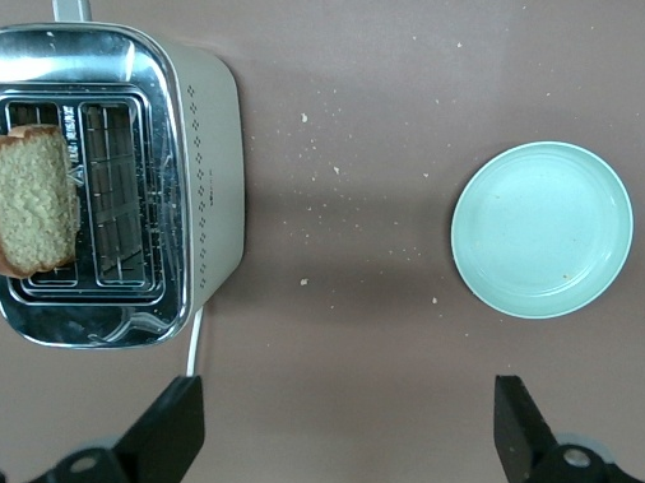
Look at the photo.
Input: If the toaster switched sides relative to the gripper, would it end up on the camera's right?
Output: Yes
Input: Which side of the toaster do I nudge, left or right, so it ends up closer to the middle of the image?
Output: Left
